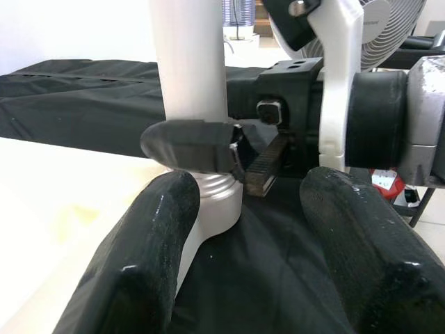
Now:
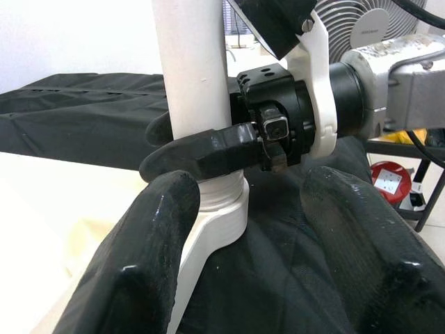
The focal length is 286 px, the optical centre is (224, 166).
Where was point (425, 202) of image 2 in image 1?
[420, 199]
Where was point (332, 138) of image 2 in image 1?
moved
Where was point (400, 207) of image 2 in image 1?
[395, 202]
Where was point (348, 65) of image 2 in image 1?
moved
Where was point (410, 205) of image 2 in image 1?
[405, 201]
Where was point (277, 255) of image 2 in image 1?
[272, 244]
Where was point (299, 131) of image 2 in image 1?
moved
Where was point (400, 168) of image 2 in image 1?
hidden
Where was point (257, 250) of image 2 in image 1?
[252, 239]
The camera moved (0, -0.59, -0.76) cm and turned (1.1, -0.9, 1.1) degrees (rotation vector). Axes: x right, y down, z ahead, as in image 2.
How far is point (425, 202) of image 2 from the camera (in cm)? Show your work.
Same point in image 1: (420, 199)
Lens distortion: small
With the camera's turn undone = (420, 199) rotated by (-1.1, 0.9, -1.1) degrees = (428, 201)
Shift in x = 428 − 425 = 3 px, too small to triangulate
Estimated depth ≈ 95.0 cm
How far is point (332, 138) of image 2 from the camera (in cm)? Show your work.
Same point in image 1: it moved, so can't triangulate
Estimated depth ≈ 16.5 cm
